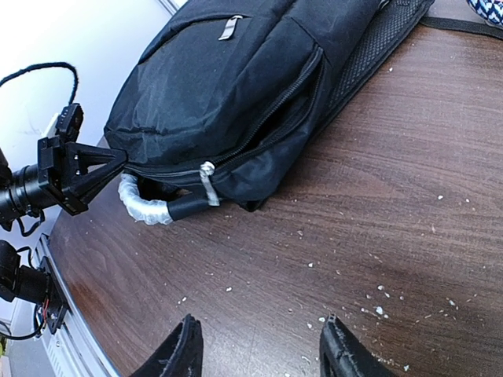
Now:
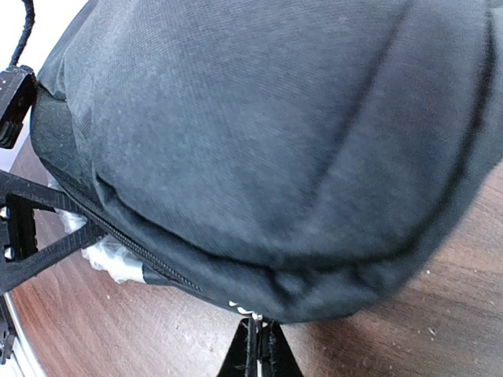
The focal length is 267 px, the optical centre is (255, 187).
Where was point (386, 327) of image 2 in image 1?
[271, 233]
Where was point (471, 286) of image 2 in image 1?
[324, 204]
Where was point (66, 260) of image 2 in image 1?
[111, 242]
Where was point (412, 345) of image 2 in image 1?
[287, 242]
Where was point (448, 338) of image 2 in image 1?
[311, 236]
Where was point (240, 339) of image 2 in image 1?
on the gripper
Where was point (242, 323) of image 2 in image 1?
on the gripper
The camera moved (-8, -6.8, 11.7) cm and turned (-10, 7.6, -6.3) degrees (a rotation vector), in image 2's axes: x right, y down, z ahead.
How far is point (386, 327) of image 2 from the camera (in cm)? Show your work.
In image 1: (271, 233)
Lens distortion: too large to triangulate
Depth ~ 10.4 cm
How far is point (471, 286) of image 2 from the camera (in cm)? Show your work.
In image 1: (324, 204)
Lens distortion: too large to triangulate
Depth ~ 9.6 cm
